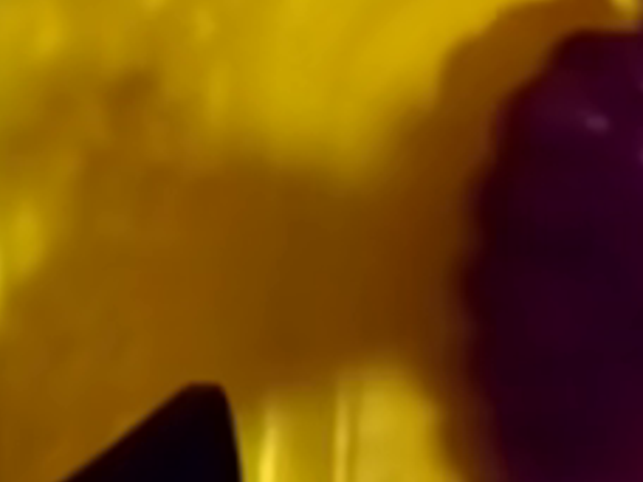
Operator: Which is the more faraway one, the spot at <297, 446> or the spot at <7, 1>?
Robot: The spot at <297, 446>
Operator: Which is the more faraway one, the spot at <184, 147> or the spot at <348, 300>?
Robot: The spot at <348, 300>
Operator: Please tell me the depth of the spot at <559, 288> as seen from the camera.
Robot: 211 millimetres
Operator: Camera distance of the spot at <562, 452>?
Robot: 214 millimetres
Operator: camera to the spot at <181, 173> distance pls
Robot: 208 millimetres
